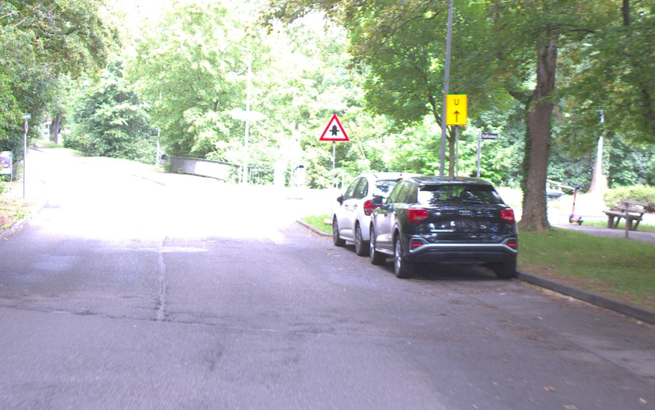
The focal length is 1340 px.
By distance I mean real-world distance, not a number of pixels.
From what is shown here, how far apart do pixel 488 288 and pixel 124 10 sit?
3579 cm

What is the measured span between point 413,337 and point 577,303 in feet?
14.1

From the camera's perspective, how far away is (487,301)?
16.8 metres

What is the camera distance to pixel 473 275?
20876 millimetres

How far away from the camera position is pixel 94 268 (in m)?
21.1

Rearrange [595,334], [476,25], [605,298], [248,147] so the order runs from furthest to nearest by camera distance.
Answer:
[248,147] > [476,25] > [605,298] > [595,334]

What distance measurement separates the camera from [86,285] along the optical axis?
18272 millimetres

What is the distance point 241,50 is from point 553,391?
6547 cm

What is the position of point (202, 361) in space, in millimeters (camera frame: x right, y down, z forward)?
(-1054, 1309, 11260)

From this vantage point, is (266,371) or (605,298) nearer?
(266,371)

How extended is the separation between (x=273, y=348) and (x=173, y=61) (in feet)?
208

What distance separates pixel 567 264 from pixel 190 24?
54478mm

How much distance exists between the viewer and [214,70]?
72063mm

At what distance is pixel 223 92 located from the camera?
2921 inches

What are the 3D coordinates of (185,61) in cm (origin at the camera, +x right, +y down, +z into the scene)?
(-800, -805, 7535)

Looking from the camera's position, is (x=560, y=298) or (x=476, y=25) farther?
(x=476, y=25)

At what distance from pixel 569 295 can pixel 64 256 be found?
9612 mm

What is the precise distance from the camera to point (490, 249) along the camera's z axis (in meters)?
19.3

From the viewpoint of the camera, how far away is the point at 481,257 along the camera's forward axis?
19.3 m

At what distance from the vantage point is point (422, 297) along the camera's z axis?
1726 cm

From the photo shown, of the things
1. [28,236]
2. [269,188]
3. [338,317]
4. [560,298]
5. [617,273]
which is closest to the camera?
[338,317]

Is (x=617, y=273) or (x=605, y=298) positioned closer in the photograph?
(x=605, y=298)

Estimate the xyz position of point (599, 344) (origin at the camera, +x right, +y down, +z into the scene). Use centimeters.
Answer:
(255, 129, 1251)
